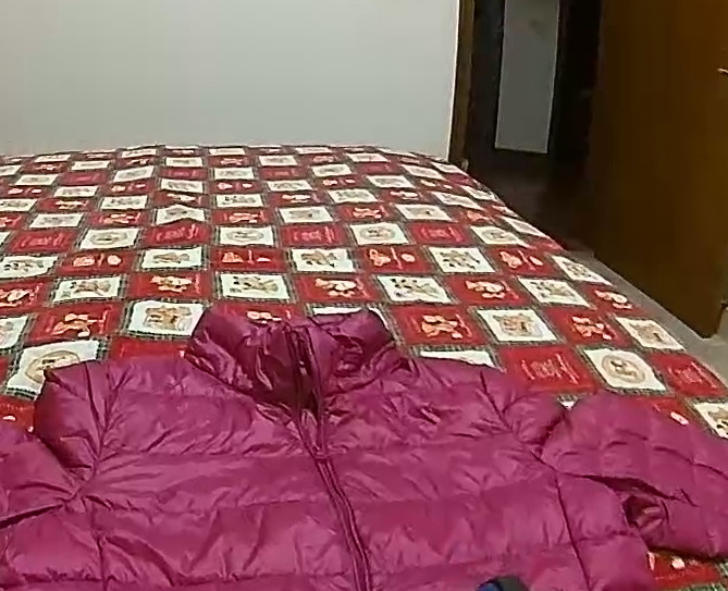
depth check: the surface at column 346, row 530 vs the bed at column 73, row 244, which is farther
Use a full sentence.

Of the surface at column 346, row 530 and the bed at column 73, row 244, the one sitting further away is the bed at column 73, row 244.

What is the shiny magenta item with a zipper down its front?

A puffy jacket

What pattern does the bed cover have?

It has a checkered pattern of red and white squares with small pictures in them.

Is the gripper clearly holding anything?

No, nothing can be seen held in the gripper.

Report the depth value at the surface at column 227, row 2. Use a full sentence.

From the viewpoint of this photo, the surface at column 227, row 2 is 212 centimetres away.

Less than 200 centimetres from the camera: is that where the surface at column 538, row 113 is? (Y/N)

N

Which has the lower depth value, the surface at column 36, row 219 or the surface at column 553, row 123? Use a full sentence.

Between the surface at column 36, row 219 and the surface at column 553, row 123, the lens is nearest to the surface at column 36, row 219.

